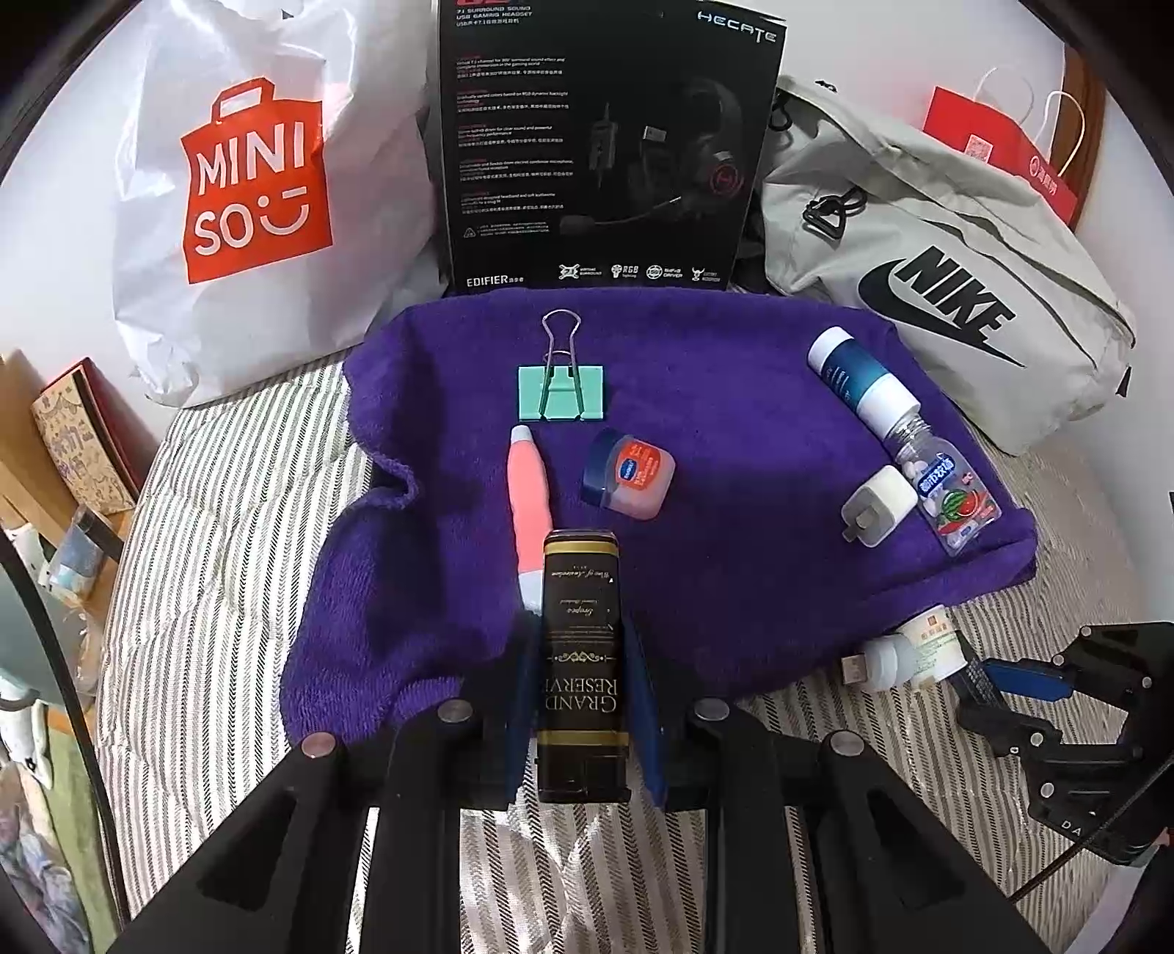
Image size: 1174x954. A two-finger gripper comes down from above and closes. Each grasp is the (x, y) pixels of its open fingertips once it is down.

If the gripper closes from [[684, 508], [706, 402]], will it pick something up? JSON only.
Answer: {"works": false, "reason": "slips"}

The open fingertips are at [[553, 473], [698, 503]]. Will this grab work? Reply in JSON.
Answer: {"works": true}

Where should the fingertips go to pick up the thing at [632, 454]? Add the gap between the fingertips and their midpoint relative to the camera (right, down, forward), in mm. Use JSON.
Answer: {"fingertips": [[564, 466], [688, 509]], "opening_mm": 58, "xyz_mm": [20, -10, 195]}

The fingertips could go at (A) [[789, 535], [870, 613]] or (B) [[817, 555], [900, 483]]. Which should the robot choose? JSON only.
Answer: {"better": "B", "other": "misses"}

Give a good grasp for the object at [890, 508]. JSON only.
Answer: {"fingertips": [[838, 483], [897, 555]]}

